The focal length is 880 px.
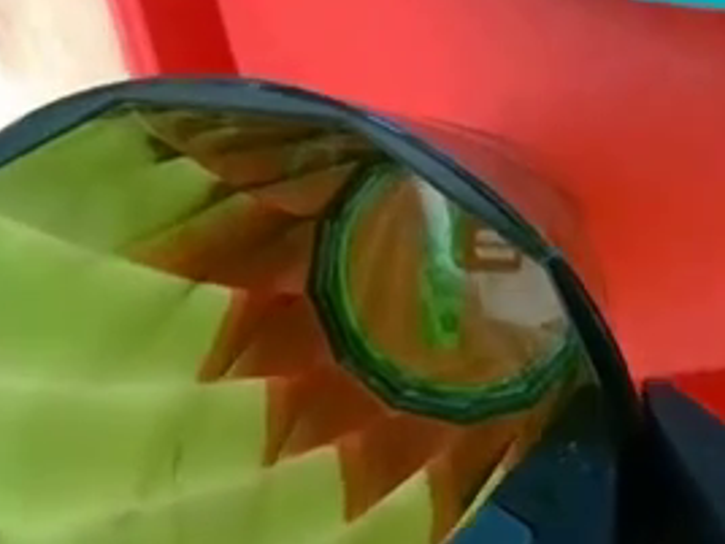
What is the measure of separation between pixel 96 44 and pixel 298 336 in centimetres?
17.2

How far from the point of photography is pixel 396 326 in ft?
0.514

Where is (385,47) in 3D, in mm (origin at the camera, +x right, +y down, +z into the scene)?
(7, -62, 246)

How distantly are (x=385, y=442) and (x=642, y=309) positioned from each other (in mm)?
106

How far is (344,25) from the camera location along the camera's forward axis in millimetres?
251

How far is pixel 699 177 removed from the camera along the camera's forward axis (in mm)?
213

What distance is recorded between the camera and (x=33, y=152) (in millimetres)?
109

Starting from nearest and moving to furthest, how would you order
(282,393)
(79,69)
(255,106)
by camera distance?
(255,106)
(282,393)
(79,69)

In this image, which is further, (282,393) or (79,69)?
(79,69)

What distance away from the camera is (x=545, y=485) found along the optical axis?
0.252 ft

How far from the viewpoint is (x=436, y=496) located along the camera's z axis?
5.48 inches

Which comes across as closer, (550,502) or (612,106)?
(550,502)

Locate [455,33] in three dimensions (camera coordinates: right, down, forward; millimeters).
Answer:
(26, -64, 237)

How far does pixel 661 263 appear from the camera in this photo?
0.726 ft

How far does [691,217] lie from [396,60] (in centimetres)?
9.1

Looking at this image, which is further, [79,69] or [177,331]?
[79,69]

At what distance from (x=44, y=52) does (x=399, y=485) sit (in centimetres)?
21.2

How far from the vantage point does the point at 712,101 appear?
0.683 ft

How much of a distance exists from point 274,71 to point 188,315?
5.53 inches

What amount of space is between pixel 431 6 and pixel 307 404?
0.133 m

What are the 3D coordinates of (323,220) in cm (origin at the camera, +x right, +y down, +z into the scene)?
(-0.6, -0.9, 15.8)

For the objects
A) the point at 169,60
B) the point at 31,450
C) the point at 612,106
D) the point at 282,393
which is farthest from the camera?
the point at 169,60

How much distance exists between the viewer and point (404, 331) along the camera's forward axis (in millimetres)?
156
